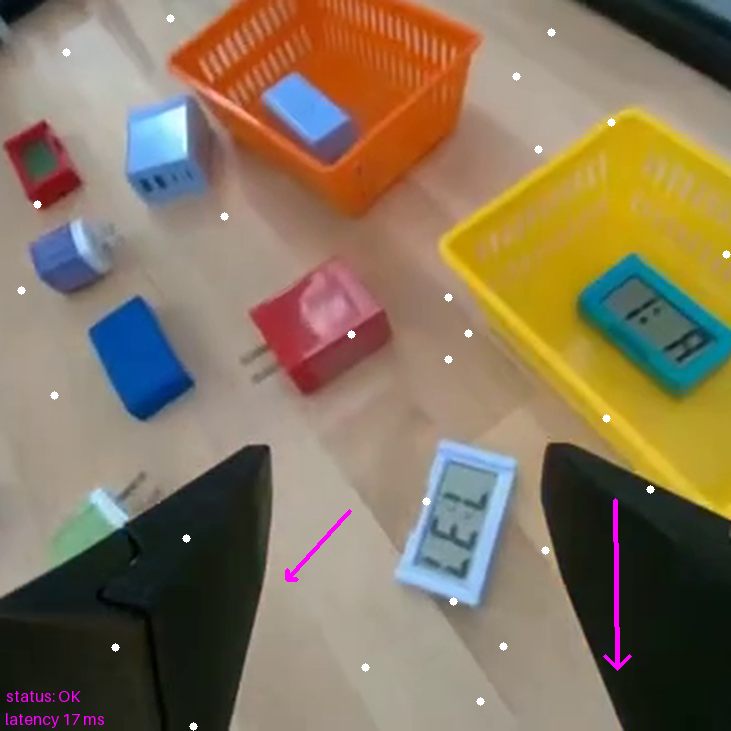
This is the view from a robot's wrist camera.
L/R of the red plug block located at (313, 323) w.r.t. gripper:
Left.
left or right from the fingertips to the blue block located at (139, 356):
Left.
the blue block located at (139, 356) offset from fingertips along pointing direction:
22.7 centimeters.
